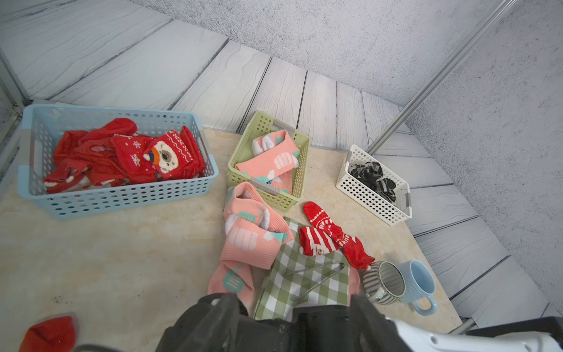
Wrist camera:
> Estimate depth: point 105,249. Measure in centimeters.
Around 35.7 centimeters
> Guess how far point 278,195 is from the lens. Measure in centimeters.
Around 52.8 centimeters
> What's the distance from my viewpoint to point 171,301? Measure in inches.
Around 14.1 inches
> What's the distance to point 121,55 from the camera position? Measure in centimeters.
Around 47.0 centimeters
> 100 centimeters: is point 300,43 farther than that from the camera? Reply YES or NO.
NO
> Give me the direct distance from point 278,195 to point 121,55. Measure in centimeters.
Around 49.0 centimeters
